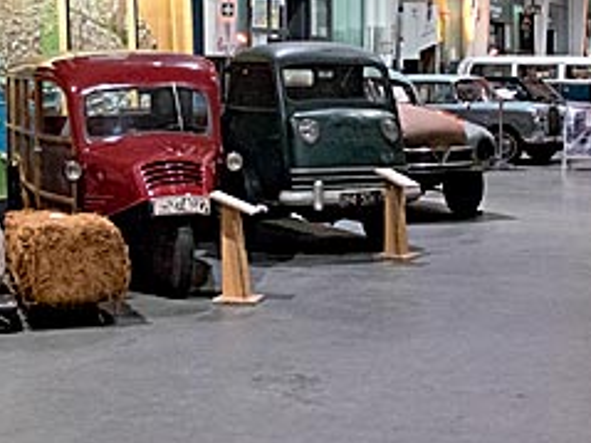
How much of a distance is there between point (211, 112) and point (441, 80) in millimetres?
9080

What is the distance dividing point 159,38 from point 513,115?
473 centimetres

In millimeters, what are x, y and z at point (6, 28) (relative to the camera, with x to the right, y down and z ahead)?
(-2696, -1802, 13698)

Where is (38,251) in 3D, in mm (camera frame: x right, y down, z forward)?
(-1307, 148, 7529)

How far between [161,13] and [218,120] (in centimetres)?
721

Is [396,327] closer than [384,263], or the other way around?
[396,327]

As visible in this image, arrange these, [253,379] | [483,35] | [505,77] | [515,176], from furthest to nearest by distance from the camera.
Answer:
1. [483,35]
2. [505,77]
3. [515,176]
4. [253,379]

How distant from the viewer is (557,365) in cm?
675

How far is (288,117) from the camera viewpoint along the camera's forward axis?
35.1ft

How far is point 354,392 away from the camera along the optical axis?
245 inches

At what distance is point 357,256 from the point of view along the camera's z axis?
10589 mm

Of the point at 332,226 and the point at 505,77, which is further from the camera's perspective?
the point at 505,77

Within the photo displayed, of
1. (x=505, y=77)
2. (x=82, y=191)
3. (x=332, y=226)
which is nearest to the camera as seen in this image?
(x=82, y=191)

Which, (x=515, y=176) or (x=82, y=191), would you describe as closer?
(x=82, y=191)

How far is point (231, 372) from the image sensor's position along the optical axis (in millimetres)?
6636

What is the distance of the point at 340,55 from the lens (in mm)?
11272

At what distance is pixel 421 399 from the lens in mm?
6084

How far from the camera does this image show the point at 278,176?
10.6m

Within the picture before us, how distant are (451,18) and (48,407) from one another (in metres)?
24.6

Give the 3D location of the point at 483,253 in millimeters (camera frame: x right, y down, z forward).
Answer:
(1362, 233, 10561)

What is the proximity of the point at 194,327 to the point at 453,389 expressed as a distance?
193 cm

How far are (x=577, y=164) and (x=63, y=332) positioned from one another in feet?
39.3

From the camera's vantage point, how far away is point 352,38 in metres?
24.3
